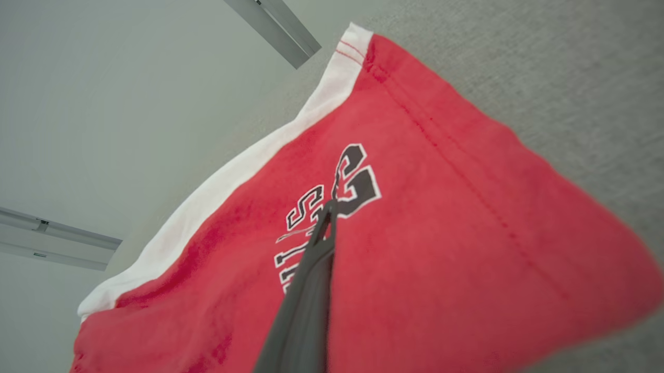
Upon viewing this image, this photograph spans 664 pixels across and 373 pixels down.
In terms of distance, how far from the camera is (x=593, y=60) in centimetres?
9.1

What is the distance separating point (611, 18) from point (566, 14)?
0.017 m

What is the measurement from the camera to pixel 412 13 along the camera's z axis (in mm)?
177

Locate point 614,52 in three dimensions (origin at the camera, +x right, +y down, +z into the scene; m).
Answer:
(0.103, -0.049, 0.087)

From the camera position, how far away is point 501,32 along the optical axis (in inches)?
4.78

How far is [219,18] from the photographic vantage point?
45.9 cm

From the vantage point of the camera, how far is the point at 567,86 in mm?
93

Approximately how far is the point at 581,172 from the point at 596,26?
2.56 inches

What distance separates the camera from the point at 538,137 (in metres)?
0.092

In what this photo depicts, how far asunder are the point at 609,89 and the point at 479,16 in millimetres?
79

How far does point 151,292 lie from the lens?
0.609 ft

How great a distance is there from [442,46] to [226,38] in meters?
0.480

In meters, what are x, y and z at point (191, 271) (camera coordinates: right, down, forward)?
(-0.097, 0.059, 0.177)

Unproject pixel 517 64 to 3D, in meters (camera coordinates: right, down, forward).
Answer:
(0.081, -0.053, 0.109)

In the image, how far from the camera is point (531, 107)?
0.320ft

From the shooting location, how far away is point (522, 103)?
101mm

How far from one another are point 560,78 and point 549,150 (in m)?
0.032
